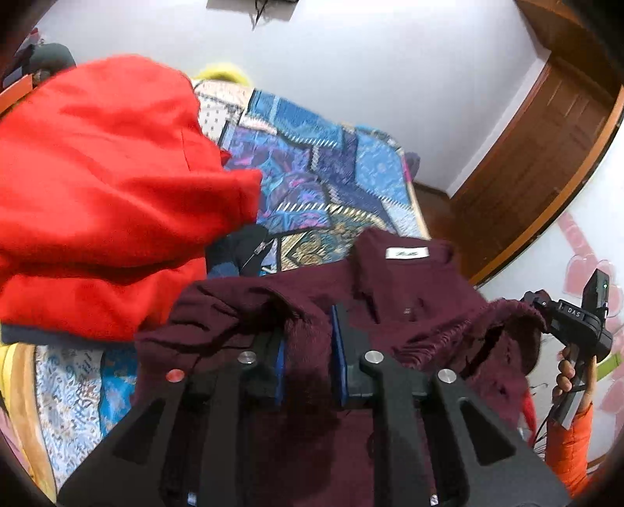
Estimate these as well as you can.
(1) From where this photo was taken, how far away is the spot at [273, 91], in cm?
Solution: 106.0 cm
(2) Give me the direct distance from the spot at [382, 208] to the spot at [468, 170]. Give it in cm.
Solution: 191.0 cm
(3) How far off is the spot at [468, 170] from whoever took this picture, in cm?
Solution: 180.5 cm
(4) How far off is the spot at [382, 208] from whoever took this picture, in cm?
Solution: 55.1 cm
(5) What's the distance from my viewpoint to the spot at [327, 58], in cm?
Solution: 94.8 cm
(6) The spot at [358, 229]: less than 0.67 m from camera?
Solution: Yep
